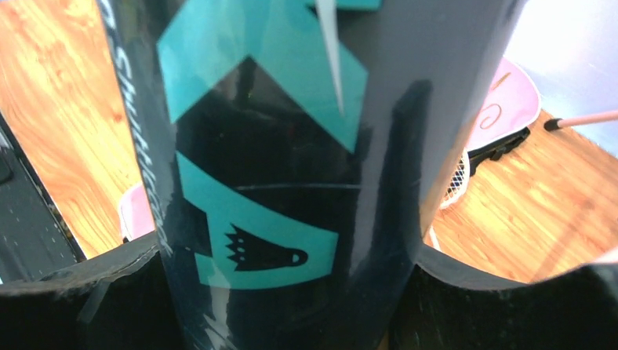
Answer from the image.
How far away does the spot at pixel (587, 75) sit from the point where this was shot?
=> ~56.5 cm
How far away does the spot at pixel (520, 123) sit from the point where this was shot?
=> ~54.6 cm
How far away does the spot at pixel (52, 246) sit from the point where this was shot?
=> ~34.7 cm
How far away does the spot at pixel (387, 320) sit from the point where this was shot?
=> ~8.6 cm
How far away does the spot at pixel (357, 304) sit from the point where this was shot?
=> ~7.2 cm
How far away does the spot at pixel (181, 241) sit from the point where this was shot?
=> ~6.4 cm
